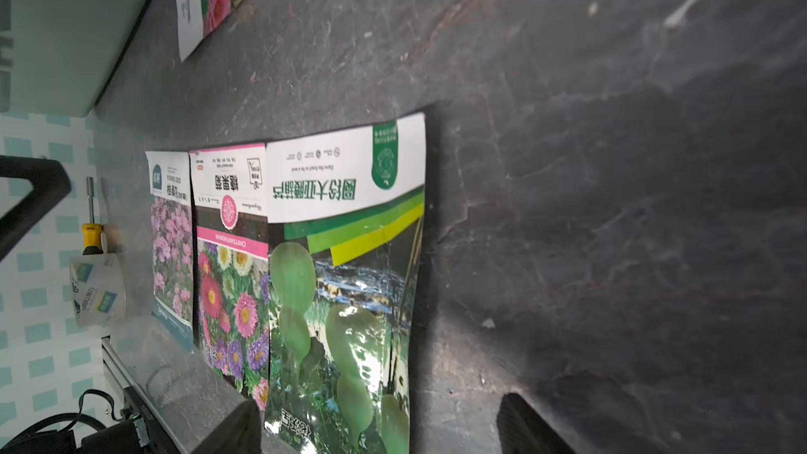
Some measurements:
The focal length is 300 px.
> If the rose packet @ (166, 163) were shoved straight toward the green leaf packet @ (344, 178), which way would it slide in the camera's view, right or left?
right
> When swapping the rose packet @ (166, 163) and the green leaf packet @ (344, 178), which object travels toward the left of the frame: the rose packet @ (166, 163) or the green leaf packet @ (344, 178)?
the green leaf packet
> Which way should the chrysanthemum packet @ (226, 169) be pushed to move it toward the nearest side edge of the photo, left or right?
left
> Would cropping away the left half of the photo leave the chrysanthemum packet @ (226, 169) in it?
no
